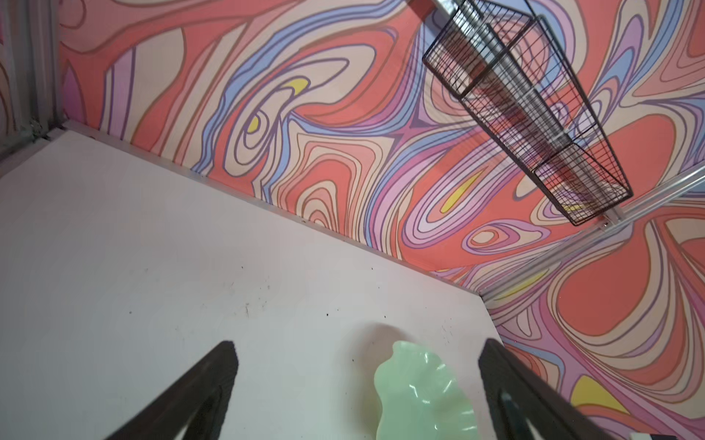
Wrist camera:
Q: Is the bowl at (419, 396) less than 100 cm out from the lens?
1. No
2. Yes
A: 2. Yes
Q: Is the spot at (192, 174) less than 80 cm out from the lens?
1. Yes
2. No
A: 1. Yes
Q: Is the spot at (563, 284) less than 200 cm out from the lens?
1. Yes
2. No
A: 1. Yes
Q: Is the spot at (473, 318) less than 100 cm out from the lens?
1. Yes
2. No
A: 1. Yes
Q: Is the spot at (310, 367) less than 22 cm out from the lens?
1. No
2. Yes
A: 1. No
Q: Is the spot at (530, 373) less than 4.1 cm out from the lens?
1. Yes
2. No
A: 2. No
